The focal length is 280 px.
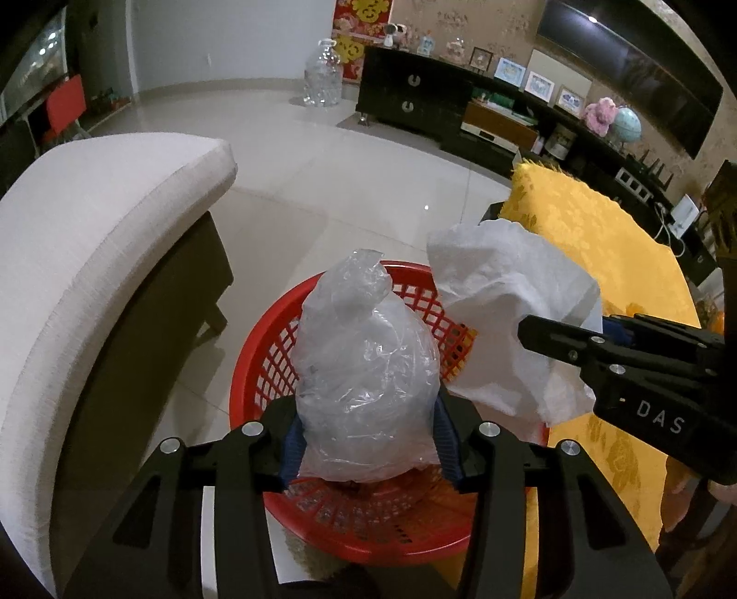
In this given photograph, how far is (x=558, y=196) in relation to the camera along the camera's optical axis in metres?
0.375

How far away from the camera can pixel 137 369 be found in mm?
290

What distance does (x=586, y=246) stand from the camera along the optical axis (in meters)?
0.314

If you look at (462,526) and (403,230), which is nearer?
(462,526)

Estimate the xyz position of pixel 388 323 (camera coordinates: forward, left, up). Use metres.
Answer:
(0.100, -0.007, -0.006)

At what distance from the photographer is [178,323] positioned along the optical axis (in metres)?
0.368

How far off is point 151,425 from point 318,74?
5.759 feet

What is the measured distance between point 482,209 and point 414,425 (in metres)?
1.063

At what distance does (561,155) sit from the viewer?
3.522 ft

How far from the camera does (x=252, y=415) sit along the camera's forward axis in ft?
0.512

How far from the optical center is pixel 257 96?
4.695ft

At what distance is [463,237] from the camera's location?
0.497 feet

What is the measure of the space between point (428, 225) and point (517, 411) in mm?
807

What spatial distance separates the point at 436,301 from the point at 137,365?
39.0 centimetres

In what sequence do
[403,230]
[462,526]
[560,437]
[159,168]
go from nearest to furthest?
1. [462,526]
2. [560,437]
3. [159,168]
4. [403,230]

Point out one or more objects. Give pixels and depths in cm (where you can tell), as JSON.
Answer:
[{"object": "tissue", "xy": [506, 314], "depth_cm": 14.6}, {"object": "crumpled clear plastic bag", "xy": [363, 368]}, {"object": "dark cabinet", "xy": [414, 96], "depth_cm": 102.7}, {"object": "yellow cloth", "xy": [599, 249], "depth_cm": 32.2}, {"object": "red mesh basket", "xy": [349, 525]}, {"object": "white cushioned seat", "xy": [92, 257]}]

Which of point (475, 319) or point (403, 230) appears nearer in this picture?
point (475, 319)

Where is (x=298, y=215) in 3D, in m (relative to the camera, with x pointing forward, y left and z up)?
(0.818, 0.215, 0.274)
